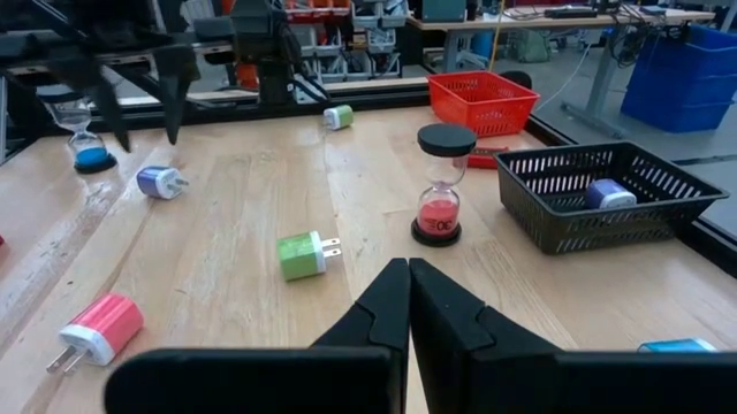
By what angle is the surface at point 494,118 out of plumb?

Around 5 degrees

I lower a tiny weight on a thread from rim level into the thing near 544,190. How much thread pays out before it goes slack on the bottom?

Around 4.9 cm

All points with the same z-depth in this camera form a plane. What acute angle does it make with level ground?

Around 56 degrees

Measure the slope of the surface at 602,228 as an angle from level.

Around 84 degrees

